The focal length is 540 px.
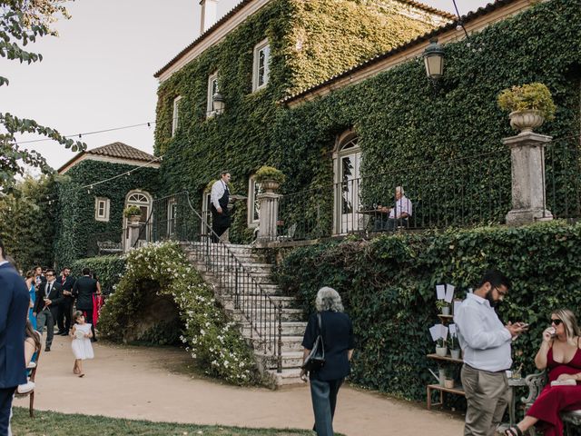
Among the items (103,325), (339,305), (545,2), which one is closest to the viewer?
(339,305)

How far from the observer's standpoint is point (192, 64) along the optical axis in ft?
72.9

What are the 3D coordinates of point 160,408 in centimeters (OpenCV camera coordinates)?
(-178, 259, 743)

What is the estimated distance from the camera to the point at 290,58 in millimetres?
16438

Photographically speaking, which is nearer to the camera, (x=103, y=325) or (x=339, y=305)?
(x=339, y=305)

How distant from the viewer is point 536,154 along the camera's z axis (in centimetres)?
724

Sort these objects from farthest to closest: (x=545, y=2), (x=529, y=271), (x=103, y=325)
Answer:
(x=103, y=325), (x=545, y=2), (x=529, y=271)

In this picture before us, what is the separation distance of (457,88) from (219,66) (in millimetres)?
11167

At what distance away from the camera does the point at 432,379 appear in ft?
25.5

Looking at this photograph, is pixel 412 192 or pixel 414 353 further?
pixel 412 192

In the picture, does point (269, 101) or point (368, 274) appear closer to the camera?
point (368, 274)

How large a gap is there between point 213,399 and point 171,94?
1833 centimetres

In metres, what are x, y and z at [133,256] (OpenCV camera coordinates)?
(-3.77, 0.93, 13.10)

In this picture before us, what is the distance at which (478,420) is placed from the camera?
476cm

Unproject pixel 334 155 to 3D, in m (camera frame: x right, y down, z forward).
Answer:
(1.23, -1.73, 15.16)

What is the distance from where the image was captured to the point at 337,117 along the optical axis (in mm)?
14570

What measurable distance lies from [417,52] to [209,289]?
23.6 ft

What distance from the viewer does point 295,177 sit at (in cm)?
1580

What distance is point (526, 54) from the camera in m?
10.3

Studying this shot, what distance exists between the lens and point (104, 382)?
9320 millimetres

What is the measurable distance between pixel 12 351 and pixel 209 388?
569cm

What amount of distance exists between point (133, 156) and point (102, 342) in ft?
38.6

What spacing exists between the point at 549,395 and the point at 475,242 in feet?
7.88
